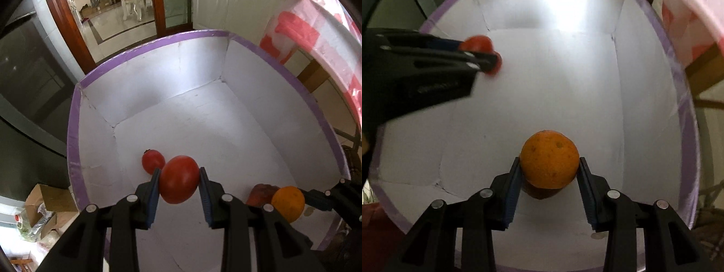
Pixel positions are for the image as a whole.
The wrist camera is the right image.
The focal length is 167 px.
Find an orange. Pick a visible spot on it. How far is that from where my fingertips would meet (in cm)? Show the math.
Where the fingertips would meet: pixel (550, 167), depth ≈ 12.9 cm
Orange: pixel (549, 152), depth ≈ 10.5 cm
Forward = object depth - fingertip depth = 10.5 - 12.9 = -2.4 cm
Right of the fingertips ≈ -0.1 cm
Down from the fingertips ≈ -1.7 cm
Total distance = √(forward² + right² + down²) = √((-2.4)² + (-0.1)² + (-1.7)²) = 2.9 cm
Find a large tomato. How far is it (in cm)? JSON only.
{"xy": [476, 43], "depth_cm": 13.3}
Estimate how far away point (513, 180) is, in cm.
9.6
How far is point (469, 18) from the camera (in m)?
0.208
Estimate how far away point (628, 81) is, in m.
0.197
